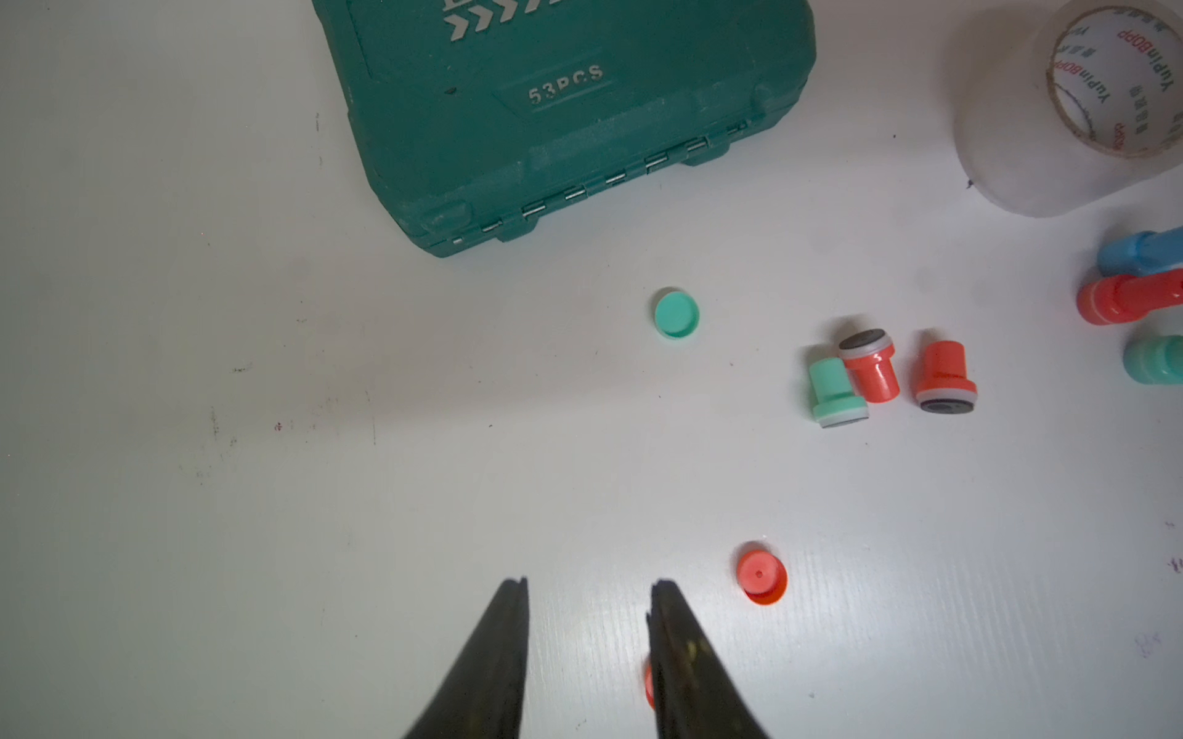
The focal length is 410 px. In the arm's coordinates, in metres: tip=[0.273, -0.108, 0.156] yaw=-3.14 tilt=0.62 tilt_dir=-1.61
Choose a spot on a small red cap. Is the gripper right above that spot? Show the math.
Small red cap: at (761, 576)
Where the gripper would land: (582, 501)
Offset right in the picture ≈ 0.101 m
Offset up in the picture ≈ -0.039 m
Picture right, in the arm's axes = (cos(yaw), sin(yaw)) = (cos(-3.14), sin(-3.14)) = (-1.000, -0.002)
Picture up, in the arm's axes = (-sin(yaw), cos(yaw)) = (0.002, -1.000)
Move = offset right × picture right + offset up × picture up = 0.101 × (-1.000, -0.002) + (-0.039) × (0.002, -1.000) = (-0.101, 0.039) m
Target = tip + move = (0.273, -0.108) + (-0.101, 0.039) = (0.172, -0.069) m
Length of the move = √((-0.101)² + 0.039²) = 0.108 m
Lined up (within 0.02 m)? 0.108 ≥ 0.02, so no
